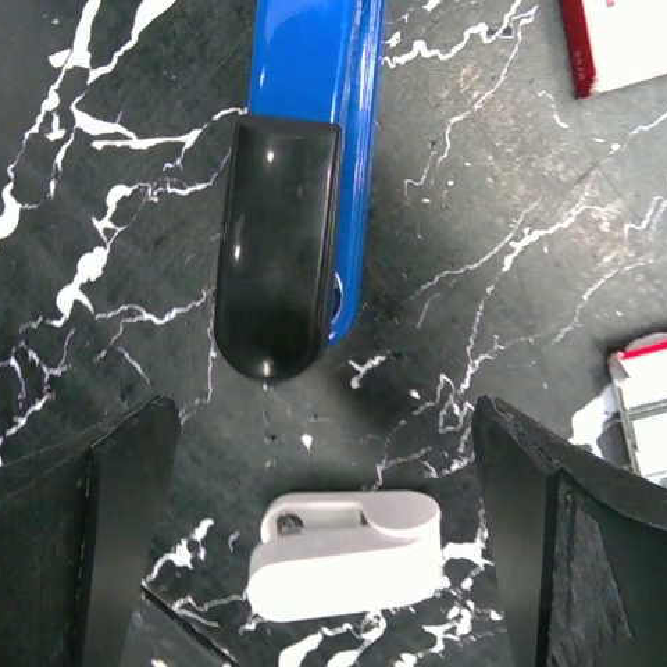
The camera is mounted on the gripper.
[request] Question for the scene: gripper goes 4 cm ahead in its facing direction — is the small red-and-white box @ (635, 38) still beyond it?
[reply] yes
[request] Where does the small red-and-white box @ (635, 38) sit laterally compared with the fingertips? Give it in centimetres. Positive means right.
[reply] 8.5
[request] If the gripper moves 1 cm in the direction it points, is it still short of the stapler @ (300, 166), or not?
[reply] yes
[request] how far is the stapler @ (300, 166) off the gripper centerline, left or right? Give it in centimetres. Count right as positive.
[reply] -0.4
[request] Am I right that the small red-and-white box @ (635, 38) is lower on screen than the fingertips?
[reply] no
